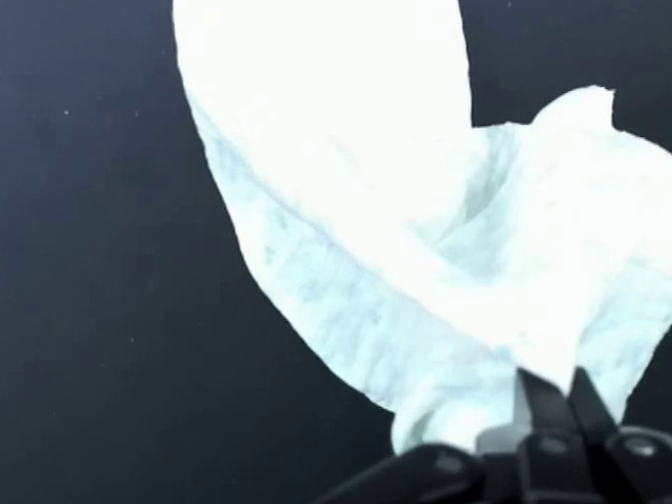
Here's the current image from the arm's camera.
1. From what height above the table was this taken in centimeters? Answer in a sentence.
The camera is 35.2 cm above the table.
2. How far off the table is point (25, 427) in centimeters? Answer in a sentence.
Point (25, 427) is 0.0 cm above the table.
